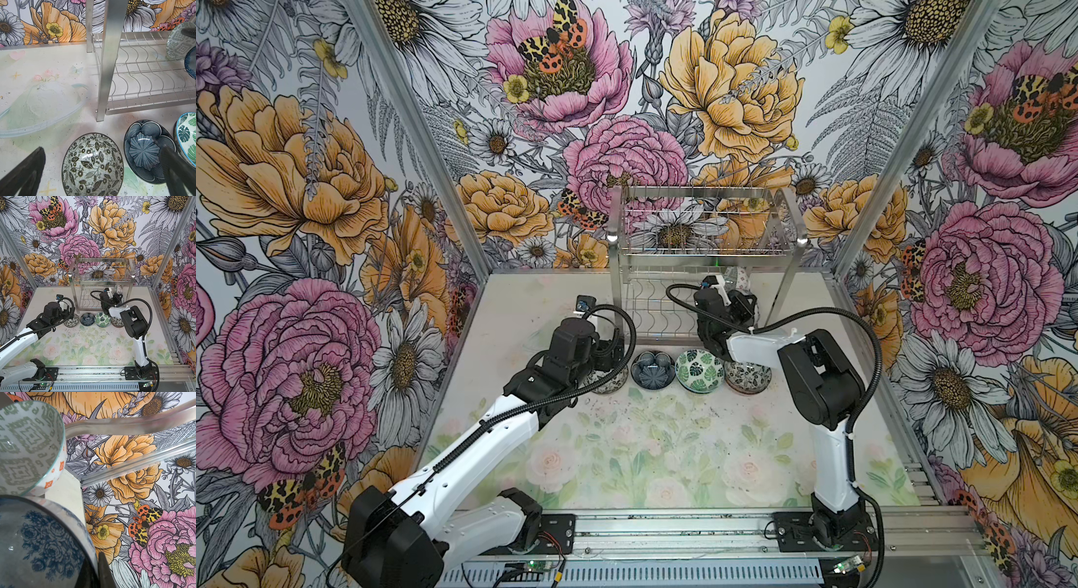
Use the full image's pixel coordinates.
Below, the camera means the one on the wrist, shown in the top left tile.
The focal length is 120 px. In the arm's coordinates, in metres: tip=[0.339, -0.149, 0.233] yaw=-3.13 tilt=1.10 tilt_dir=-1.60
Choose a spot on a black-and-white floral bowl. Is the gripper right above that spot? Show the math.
Black-and-white floral bowl: pixel (92, 165)
Going straight down, the gripper lands at: (95, 171)
Error right in the image ≈ -0.007 m
Error up in the image ≈ 0.011 m
Image right, in the arm's axes = (cos(yaw), sin(yaw)) = (cos(-3.13), sin(-3.13)) = (-1.000, -0.012)
Image up, in the arm's axes = (-sin(yaw), cos(yaw)) = (0.012, -1.000)
Move = error right × image right + error up × image up = -0.007 × (-1.000, -0.012) + 0.011 × (0.012, -1.000) = (0.007, -0.011) m
Target = tip + move = (0.339, -0.149) + (0.007, -0.011) = (0.346, -0.160) m
Distance to move = √(0.007² + (-0.011)²) = 0.013 m
Lined up (within 0.02 m)? 0.013 < 0.02, so yes
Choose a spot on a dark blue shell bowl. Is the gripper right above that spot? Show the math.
Dark blue shell bowl: pixel (145, 150)
Going straight down, the gripper lands at: (95, 171)
Error right in the image ≈ 0.121 m
Error up in the image ≈ 0.040 m
Image right, in the arm's axes = (cos(yaw), sin(yaw)) = (cos(-3.13), sin(-3.13)) = (-1.000, -0.012)
Image up, in the arm's axes = (-sin(yaw), cos(yaw)) = (0.012, -1.000)
Move = error right × image right + error up × image up = 0.121 × (-1.000, -0.012) + 0.040 × (0.012, -1.000) = (-0.121, -0.041) m
Target = tip + move = (0.339, -0.149) + (-0.121, -0.041) = (0.218, -0.190) m
Distance to move = √((-0.121)² + (-0.041)²) = 0.128 m
Lined up (within 0.02 m)? 0.128 ≥ 0.02, so no
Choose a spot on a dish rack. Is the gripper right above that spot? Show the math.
Dish rack: pixel (150, 80)
Going straight down, the gripper lands at: (95, 171)
Error right in the image ≈ 0.185 m
Error up in the image ≈ 0.250 m
Image right, in the arm's axes = (cos(yaw), sin(yaw)) = (cos(-3.13), sin(-3.13)) = (-1.000, -0.012)
Image up, in the arm's axes = (-sin(yaw), cos(yaw)) = (0.012, -1.000)
Move = error right × image right + error up × image up = 0.185 × (-1.000, -0.012) + 0.250 × (0.012, -1.000) = (-0.182, -0.252) m
Target = tip + move = (0.339, -0.149) + (-0.182, -0.252) = (0.157, -0.401) m
Distance to move = √((-0.182)² + (-0.252)²) = 0.311 m
Lined up (within 0.02 m)? 0.311 ≥ 0.02, so no
